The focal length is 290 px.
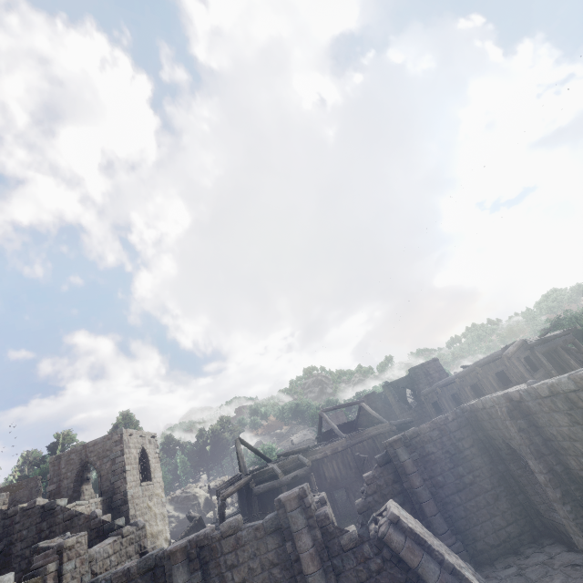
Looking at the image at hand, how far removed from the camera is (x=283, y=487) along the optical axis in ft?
71.3

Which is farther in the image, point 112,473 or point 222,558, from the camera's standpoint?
point 112,473

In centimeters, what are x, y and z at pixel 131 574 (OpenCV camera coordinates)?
(-614, 1087, 1120)

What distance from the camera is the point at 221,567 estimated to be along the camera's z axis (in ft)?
35.7

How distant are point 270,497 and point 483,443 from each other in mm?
16409

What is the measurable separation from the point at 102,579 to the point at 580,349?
29590 mm

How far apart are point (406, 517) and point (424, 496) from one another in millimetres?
4466

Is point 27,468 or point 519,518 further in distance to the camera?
point 27,468

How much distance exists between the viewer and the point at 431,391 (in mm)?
24203

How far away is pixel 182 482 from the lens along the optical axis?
211 feet

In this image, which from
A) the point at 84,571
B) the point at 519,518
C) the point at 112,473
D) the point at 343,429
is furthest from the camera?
the point at 343,429

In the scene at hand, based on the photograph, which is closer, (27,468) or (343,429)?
(343,429)

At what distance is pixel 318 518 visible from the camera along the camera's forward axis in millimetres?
11047

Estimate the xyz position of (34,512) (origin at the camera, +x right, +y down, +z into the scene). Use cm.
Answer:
(-1527, 1311, 1730)

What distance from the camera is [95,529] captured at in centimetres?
1638

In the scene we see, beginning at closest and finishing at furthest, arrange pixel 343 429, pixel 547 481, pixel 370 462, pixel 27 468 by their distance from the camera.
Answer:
pixel 547 481 → pixel 370 462 → pixel 343 429 → pixel 27 468

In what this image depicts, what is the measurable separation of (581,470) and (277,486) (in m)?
18.2

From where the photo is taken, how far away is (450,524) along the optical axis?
14.0 m

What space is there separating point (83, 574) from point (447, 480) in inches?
670

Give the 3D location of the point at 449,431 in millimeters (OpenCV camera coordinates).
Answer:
(8645, 7649, 15945)

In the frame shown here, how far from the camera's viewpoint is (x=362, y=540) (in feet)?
34.8

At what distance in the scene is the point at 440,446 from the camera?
15695 mm

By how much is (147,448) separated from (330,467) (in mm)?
16859
